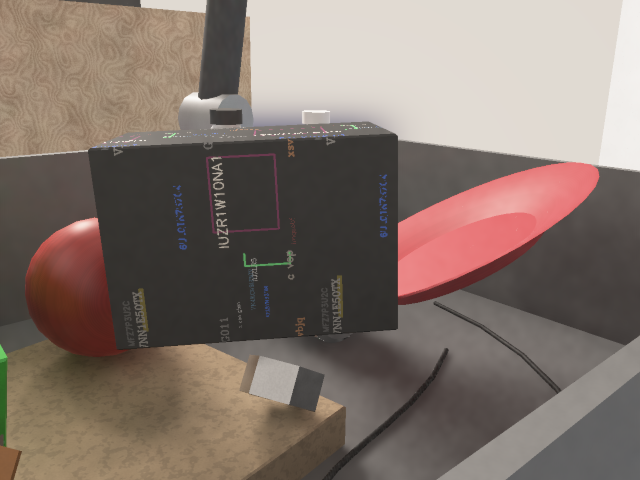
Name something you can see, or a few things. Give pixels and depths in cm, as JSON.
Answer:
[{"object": "plate", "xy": [485, 228], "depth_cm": 34.7}, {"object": "nut", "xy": [282, 382], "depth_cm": 25.4}]

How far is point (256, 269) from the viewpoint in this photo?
23.2 cm

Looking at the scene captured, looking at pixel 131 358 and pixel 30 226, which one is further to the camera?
pixel 30 226

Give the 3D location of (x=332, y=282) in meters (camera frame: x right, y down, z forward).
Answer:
(0.005, 0.017, 0.236)

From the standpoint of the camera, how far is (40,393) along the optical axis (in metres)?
0.290

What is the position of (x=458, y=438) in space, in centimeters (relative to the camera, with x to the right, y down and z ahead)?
(7.0, 10.0, 29.6)

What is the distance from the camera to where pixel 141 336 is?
0.771 ft

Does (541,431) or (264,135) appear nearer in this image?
(541,431)

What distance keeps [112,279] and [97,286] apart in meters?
0.069

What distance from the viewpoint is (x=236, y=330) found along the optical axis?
9.37 inches

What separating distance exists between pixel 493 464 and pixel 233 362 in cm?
24.1

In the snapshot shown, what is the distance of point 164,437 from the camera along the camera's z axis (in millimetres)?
257

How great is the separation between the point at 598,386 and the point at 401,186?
0.409 m

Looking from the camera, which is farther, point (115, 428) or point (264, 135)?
point (115, 428)

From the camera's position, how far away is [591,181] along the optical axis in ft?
0.934

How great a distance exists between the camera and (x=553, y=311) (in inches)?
17.05

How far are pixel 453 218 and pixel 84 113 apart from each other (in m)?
0.672

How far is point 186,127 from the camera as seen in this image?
769mm
